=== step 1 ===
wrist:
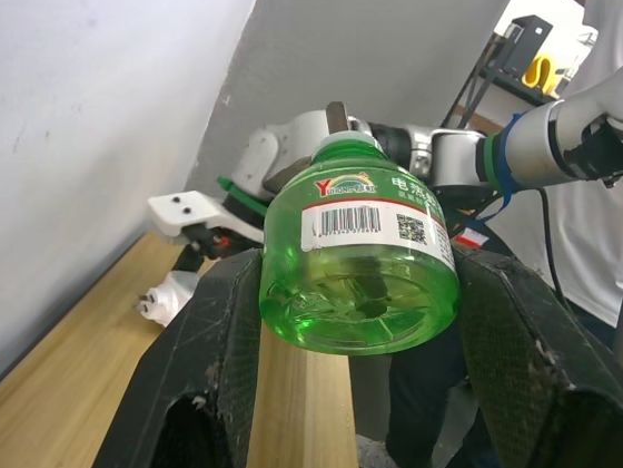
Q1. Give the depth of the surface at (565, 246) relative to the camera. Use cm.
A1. 79 cm

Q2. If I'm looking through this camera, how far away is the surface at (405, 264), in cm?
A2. 8 cm

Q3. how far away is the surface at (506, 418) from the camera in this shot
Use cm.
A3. 7 cm

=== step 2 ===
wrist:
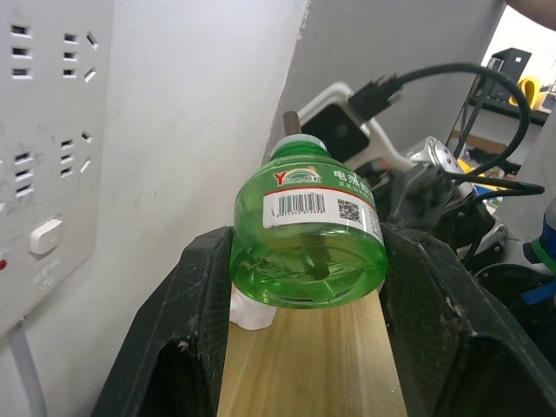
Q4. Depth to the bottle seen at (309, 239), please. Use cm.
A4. 9 cm

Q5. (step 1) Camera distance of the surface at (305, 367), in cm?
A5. 44 cm

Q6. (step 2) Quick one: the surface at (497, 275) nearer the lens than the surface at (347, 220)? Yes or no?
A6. no

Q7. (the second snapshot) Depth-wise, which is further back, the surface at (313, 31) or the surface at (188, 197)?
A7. the surface at (313, 31)

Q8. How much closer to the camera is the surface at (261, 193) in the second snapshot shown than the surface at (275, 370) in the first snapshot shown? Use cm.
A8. 32 cm

